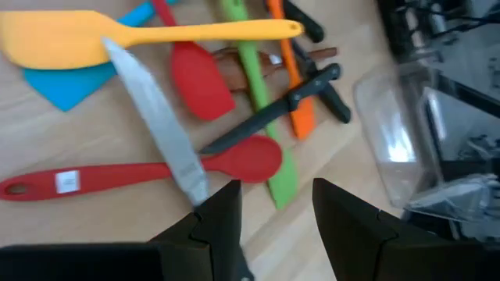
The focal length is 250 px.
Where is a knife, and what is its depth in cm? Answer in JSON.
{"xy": [160, 133], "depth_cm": 18.1}
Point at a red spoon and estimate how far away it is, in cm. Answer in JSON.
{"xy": [148, 168], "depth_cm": 17.8}
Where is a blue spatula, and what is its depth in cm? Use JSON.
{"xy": [78, 74], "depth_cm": 16.4}
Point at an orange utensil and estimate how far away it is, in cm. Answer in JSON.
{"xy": [293, 78], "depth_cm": 27.1}
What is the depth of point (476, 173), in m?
0.45
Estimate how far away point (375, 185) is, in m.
0.40
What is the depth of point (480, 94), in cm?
42.4
